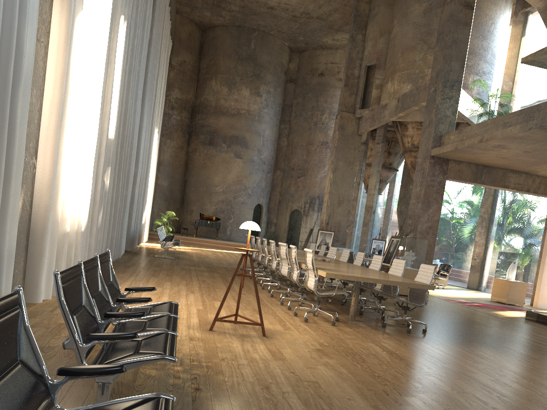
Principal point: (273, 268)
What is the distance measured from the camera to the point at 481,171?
1325 cm

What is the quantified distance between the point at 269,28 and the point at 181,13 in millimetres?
4526

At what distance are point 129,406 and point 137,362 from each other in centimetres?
67

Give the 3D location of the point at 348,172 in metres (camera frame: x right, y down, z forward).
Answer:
(3.15, -4.02, 19.71)

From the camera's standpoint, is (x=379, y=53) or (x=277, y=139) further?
(x=277, y=139)

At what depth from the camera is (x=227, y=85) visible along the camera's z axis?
2481cm

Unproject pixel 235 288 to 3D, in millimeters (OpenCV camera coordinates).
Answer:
(-742, 386, 9243)

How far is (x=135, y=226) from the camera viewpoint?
14515mm

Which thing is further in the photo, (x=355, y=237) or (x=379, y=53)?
(x=355, y=237)

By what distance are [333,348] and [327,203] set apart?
591 inches

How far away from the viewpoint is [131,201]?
13.4m

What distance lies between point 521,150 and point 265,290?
6846 millimetres

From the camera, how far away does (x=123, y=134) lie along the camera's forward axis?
9.55 m

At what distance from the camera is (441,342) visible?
6.51 meters

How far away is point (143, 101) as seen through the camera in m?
13.2

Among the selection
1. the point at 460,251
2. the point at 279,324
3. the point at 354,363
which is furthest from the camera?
the point at 460,251

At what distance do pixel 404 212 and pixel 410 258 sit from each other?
8.29m

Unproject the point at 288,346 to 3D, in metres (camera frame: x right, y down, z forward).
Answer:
(0.16, 0.84, 5.05)

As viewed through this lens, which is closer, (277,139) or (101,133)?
(101,133)

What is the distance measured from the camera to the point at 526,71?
77.5 ft

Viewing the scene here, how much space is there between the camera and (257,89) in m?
25.1

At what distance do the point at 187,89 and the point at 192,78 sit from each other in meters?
0.76

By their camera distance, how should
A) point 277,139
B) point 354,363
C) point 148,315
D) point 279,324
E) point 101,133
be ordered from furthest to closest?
point 277,139 > point 101,133 > point 279,324 > point 354,363 > point 148,315
